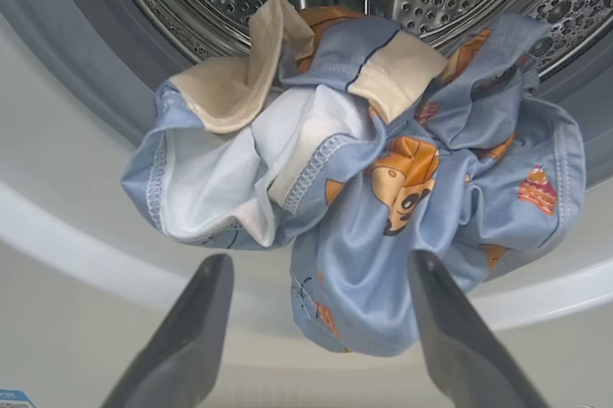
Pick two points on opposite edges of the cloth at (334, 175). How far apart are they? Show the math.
Physical size ≈ 18.5 cm
Opposite edges: (132, 160), (583, 195)
Size in pixels = √((583 - 132)² + (195 - 160)²) = 452 px
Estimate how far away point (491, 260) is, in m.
0.21
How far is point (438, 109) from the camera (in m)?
0.20
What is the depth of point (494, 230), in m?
0.19
